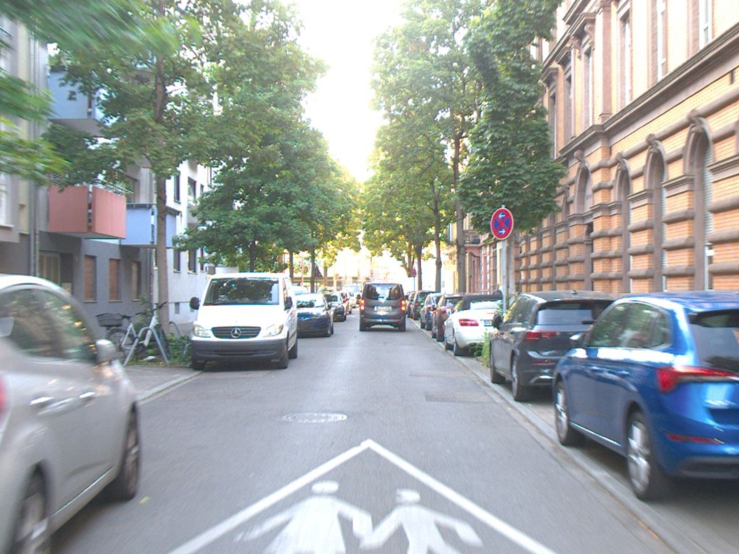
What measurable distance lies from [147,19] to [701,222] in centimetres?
1660

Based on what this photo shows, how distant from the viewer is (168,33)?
20.4ft

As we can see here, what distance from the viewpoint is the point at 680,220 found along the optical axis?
71.1 feet

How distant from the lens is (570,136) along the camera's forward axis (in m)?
35.3

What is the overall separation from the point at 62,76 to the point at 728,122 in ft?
52.5

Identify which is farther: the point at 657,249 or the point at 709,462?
the point at 657,249

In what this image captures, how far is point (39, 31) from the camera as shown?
23.0 ft

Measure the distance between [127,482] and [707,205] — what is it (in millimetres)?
16708

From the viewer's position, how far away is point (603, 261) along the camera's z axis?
28.3 meters

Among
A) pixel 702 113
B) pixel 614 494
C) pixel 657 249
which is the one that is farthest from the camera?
pixel 657 249

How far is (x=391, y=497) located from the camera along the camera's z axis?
23.7ft

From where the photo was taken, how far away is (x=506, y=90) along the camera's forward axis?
19.8 meters

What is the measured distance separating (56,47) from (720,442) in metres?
4.86

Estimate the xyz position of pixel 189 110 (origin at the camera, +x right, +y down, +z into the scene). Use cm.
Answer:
(-465, -410, 2591)

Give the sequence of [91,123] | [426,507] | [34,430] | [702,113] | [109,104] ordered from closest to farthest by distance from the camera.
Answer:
[34,430]
[426,507]
[702,113]
[109,104]
[91,123]

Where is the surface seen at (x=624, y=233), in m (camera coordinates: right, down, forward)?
(7.10, -1.15, 27.44)

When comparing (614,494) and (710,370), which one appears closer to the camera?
(710,370)

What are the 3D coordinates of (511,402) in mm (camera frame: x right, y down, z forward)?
(1961, 1658, 13688)

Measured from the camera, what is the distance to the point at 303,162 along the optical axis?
34.9 m

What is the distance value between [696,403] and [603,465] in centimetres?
209

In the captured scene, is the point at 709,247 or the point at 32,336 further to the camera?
the point at 709,247

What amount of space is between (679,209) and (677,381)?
15904 millimetres

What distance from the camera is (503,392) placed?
584 inches
